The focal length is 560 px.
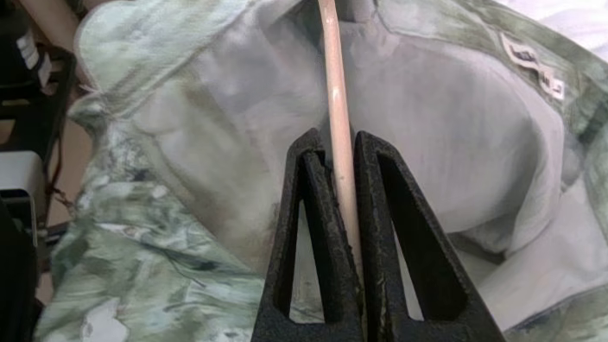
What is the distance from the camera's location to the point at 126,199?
0.450m

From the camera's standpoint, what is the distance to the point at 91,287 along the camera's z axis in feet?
1.346

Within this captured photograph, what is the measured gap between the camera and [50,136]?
0.609 meters

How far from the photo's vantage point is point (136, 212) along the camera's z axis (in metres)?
0.436

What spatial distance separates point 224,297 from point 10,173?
1.055 ft

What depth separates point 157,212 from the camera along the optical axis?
0.422m

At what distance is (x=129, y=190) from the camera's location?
1.498 ft

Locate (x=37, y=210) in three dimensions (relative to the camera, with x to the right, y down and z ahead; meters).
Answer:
(-0.264, 0.039, 0.550)

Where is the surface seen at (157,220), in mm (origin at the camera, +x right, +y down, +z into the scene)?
(-110, 37, 418)

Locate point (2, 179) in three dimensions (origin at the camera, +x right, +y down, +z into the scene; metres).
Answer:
(-0.296, 0.008, 0.543)

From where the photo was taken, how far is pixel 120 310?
1.254 ft

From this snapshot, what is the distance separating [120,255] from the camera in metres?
0.411

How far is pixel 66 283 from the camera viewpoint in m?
0.428
